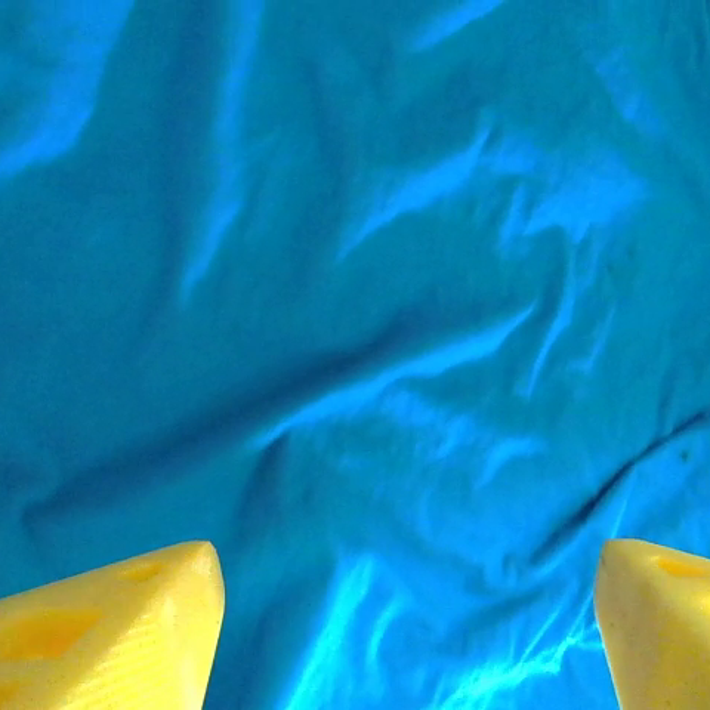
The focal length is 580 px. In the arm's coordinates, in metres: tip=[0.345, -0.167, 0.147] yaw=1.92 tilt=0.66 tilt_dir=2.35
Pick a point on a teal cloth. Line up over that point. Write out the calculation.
Teal cloth: pixel (370, 296)
Spot straight below the gripper: (197, 406)
Error right in the image ≈ 0.066 m
Error up in the image ≈ 0.031 m
Image right, in the arm's axes = (cos(yaw), sin(yaw)) = (cos(1.92), sin(1.92)) = (-0.342, 0.940)
Image up, in the arm's axes = (-sin(yaw), cos(yaw)) = (-0.940, -0.342)
Move = error right · image right + error up · image up = 0.066 · (-0.342, 0.940) + 0.031 · (-0.940, -0.342) = (-0.052, 0.051) m
New position = tip + move = (0.345, -0.167) + (-0.052, 0.051) = (0.293, -0.116) m
Distance to move = √((-0.052)² + 0.051²) = 0.073 m
Lined up already (within 0.02 m)? 0.073 ≥ 0.02, so no
